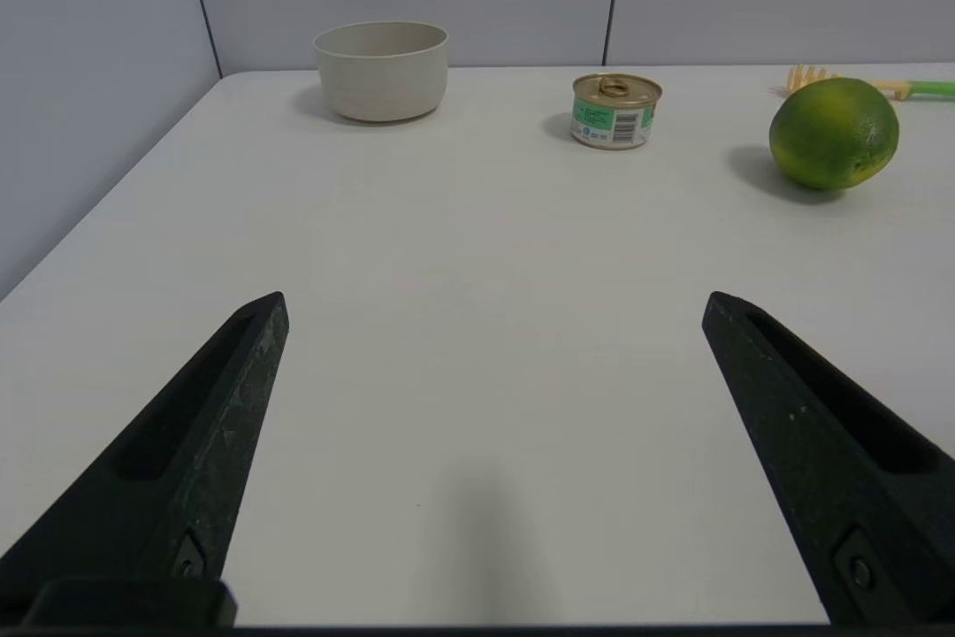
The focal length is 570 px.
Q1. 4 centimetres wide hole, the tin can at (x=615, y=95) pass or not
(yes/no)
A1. No

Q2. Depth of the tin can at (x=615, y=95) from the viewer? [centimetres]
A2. 42.5

